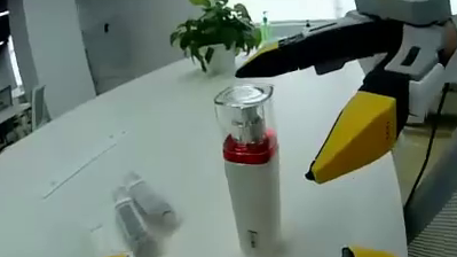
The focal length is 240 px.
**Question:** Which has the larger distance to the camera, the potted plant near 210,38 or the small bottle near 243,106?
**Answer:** The potted plant

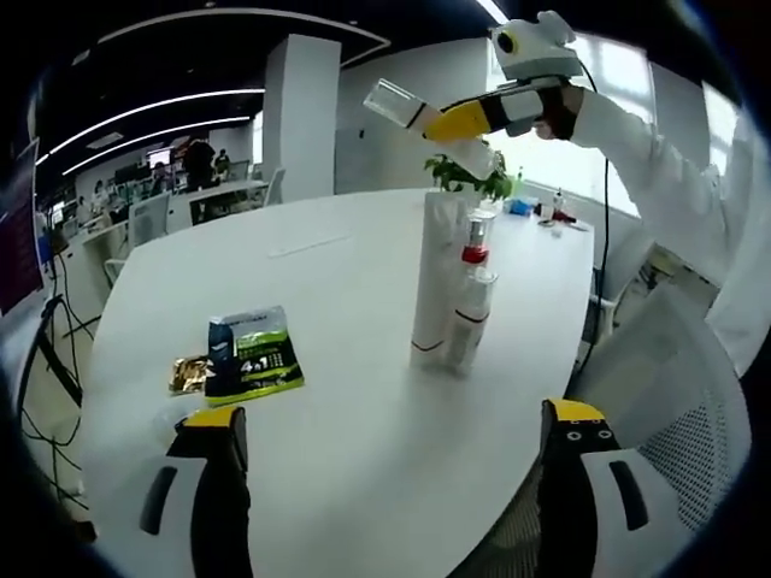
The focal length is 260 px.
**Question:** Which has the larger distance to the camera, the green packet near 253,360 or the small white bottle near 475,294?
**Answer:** The green packet

